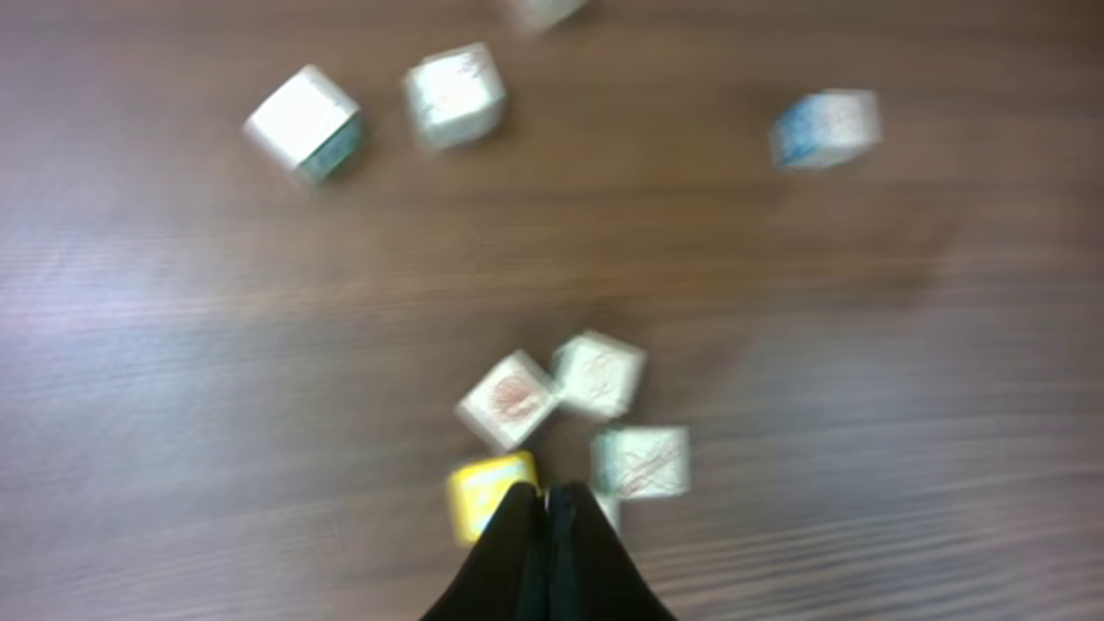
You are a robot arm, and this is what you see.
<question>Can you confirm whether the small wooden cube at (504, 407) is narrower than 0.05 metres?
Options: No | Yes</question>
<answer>Yes</answer>
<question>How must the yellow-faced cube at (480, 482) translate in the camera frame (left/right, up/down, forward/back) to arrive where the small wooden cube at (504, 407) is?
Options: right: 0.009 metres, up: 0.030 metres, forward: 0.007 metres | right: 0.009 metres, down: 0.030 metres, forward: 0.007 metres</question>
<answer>right: 0.009 metres, up: 0.030 metres, forward: 0.007 metres</answer>
